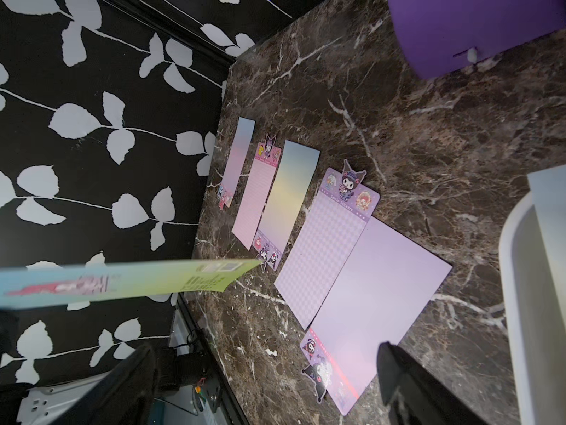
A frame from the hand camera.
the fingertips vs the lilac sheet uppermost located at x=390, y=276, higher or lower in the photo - lower
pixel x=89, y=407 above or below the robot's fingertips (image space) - below
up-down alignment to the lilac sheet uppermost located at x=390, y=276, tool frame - down by 8 centimeters
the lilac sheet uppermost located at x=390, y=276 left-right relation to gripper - right
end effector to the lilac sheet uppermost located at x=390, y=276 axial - 15 centimeters
